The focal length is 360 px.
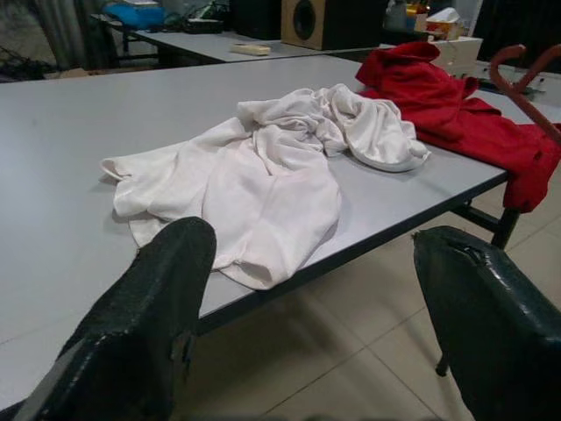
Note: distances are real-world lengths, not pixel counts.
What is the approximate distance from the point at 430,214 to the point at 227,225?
194mm

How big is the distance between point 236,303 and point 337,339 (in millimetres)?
905

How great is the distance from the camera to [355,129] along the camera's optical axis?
42.0 centimetres

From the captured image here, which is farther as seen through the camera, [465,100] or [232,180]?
[465,100]

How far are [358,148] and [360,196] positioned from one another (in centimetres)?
8.4

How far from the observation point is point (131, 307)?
6.0 cm

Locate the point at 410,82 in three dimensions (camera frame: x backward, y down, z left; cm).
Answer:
(-54.5, -19.9, -19.6)

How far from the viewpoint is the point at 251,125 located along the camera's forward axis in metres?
0.41

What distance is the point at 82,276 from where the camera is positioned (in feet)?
0.78

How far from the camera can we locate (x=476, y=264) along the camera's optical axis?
7.2 centimetres

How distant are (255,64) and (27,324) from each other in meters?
0.81

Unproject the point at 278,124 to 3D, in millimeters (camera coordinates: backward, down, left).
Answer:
(-404, -99, 5)

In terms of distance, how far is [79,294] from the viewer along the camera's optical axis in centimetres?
22.5

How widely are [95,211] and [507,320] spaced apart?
12.11 inches

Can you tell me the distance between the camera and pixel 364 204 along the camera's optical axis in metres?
0.33

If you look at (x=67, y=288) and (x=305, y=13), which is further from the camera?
(x=305, y=13)

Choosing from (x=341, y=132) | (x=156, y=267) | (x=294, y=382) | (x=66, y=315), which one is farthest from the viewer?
(x=294, y=382)

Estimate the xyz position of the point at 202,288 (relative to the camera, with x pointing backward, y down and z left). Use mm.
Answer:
(-91, 20, 20)

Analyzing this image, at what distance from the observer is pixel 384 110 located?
0.44 m

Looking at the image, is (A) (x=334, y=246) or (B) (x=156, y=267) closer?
(B) (x=156, y=267)

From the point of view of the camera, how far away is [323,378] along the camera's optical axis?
0.94 metres

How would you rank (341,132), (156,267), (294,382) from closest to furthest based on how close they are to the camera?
(156,267)
(341,132)
(294,382)
